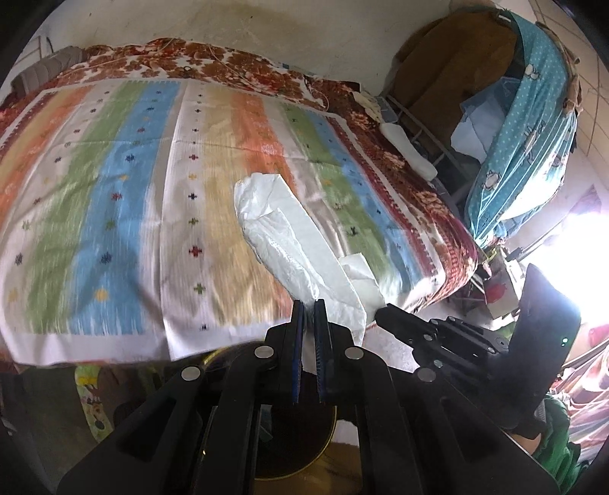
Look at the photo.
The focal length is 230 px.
**Question:** Which is closer: pixel (349,449), pixel (491,171)? Use a full sentence.
**Answer:** In the comparison between pixel (349,449) and pixel (491,171), the closer to the camera is pixel (349,449).

**Question:** Which is closer: pixel (270,321), pixel (413,263)? Use a full sentence.
**Answer:** In the comparison between pixel (270,321) and pixel (413,263), the closer to the camera is pixel (270,321).

**Question:** Which is closer: pixel (420,112), pixel (440,218)? Use a full sentence.
**Answer:** In the comparison between pixel (420,112) and pixel (440,218), the closer to the camera is pixel (440,218).

**Question:** From where this photo was taken, how far away is pixel (268,93)? A rough figure will do. Use a full sentence.
**Answer:** The distance from the camera to pixel (268,93) is 81 cm.

**Question:** Next, the distance between pixel (268,93) and pixel (349,449). A rough figure will do. Use a full sentence.
**Answer:** A straight line from pixel (268,93) to pixel (349,449) would be 120 cm long.

